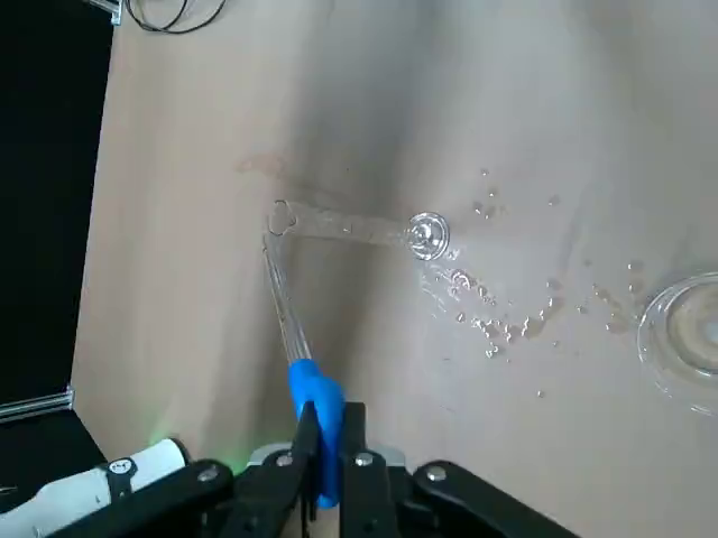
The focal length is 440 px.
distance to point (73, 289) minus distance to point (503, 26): 0.816 meters
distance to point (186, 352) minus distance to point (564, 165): 0.470 meters
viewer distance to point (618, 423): 0.410 meters
